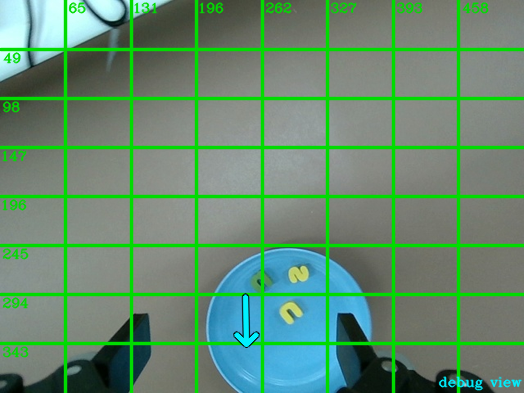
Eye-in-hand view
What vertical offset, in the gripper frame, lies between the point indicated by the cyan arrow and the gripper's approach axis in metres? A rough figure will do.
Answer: That's 0.14 m down, gripper frame.
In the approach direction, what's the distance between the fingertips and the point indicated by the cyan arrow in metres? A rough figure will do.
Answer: 0.22 m in the pointing direction.
